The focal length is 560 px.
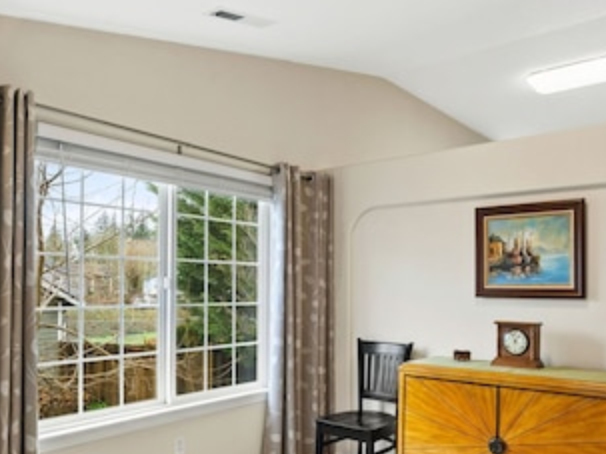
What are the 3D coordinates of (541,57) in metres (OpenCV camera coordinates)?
(1.65, -1.15, 3.81)

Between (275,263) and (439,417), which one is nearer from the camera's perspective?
(439,417)

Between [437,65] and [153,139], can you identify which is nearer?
[153,139]

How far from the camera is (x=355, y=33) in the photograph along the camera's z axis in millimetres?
3439

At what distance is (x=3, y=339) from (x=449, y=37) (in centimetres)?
285

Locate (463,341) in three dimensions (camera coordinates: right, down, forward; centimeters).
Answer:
(102, 73, 337)

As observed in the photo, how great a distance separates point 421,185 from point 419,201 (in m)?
0.10

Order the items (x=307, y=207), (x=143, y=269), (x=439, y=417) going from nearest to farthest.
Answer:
(x=439, y=417), (x=143, y=269), (x=307, y=207)

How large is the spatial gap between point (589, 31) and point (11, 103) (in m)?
3.09

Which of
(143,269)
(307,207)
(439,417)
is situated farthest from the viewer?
(307,207)

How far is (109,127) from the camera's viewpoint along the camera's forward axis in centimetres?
324

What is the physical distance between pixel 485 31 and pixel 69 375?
9.91 feet

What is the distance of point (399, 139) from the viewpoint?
16.3 feet

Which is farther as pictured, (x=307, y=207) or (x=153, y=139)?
(x=307, y=207)

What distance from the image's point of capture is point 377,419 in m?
3.45

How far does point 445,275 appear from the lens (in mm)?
3516

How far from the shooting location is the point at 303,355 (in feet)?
12.9

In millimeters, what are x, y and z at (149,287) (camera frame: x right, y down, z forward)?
(-869, 374, 3419)

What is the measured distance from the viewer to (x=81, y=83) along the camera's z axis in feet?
10.4

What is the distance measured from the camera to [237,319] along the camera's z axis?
3.88m

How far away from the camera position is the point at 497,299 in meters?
3.24

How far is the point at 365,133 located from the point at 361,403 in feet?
7.29

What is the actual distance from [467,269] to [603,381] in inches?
45.7
